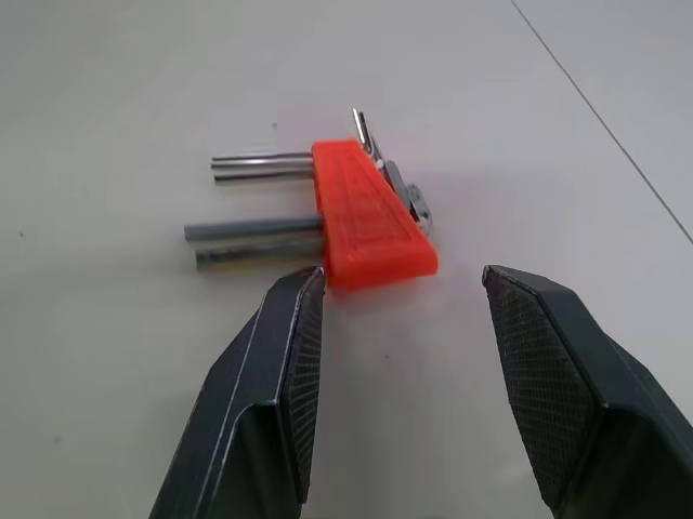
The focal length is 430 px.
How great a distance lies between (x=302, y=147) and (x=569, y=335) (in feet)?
0.341

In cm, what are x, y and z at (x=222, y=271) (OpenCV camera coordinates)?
(-3.1, 0.3, 11.3)

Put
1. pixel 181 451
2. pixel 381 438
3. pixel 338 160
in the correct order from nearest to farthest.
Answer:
pixel 181 451 < pixel 381 438 < pixel 338 160

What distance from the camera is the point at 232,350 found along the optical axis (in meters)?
0.067

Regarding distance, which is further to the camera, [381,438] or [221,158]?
[221,158]

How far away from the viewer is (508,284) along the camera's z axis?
0.087 m

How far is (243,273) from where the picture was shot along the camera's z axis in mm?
114

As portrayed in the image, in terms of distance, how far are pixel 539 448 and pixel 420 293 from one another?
2.21 inches

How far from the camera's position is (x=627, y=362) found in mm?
61

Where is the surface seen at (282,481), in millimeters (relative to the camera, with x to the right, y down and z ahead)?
(-9, 34, 65)

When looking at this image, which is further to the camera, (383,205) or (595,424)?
(383,205)

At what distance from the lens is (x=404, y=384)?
10.2 centimetres

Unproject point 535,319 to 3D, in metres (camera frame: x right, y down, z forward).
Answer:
(0.033, 0.010, 0.073)

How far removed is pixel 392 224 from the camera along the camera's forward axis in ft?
0.375

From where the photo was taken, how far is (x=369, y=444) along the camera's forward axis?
87 millimetres

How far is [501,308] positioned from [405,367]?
2.9cm

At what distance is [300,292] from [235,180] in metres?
0.063

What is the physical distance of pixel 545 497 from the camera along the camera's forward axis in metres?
0.070

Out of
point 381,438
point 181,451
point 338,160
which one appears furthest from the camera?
point 338,160

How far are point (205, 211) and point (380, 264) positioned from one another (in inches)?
2.08

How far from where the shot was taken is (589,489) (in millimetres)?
61

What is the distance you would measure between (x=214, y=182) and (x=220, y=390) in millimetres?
81
